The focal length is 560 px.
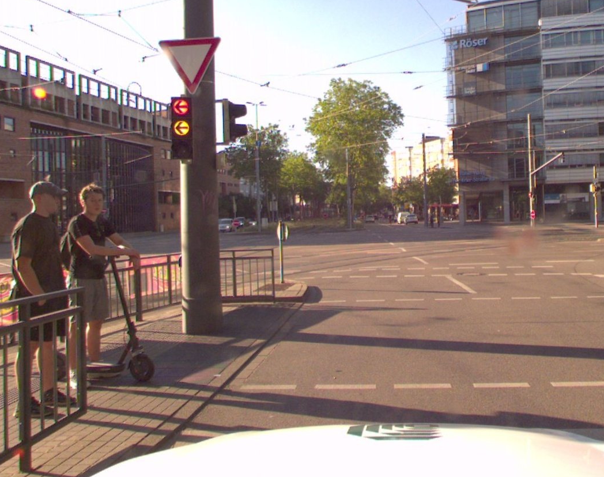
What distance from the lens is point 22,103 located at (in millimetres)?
65341

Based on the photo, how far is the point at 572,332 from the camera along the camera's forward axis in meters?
6.57

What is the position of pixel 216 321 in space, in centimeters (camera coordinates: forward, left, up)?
(798, 109, -112)

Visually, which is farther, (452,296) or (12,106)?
(12,106)

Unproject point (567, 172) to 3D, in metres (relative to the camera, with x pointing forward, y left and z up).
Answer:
(55.57, -28.43, 6.86)

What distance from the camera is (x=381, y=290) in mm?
11450

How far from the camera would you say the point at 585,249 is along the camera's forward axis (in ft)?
65.3

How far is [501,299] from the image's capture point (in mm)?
9526

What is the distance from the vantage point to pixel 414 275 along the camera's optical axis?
13.9 m

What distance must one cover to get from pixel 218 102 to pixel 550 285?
767 cm

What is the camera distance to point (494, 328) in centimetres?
725

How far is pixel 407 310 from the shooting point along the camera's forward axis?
8835mm

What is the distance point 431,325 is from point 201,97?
4416 millimetres

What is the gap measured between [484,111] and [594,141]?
12.3 m

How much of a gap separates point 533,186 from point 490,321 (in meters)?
52.1

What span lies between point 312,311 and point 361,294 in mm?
2084

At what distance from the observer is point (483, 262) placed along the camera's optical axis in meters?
16.3

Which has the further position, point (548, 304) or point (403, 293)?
point (403, 293)

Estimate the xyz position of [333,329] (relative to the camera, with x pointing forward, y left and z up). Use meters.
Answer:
(7.73, -0.50, -1.22)

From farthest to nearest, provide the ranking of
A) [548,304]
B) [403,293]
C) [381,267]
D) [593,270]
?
[381,267] > [593,270] > [403,293] > [548,304]

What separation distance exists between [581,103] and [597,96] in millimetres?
1718

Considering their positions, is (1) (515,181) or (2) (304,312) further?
(1) (515,181)

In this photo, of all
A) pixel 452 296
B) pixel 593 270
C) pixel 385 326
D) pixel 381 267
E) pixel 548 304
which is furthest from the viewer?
pixel 381 267
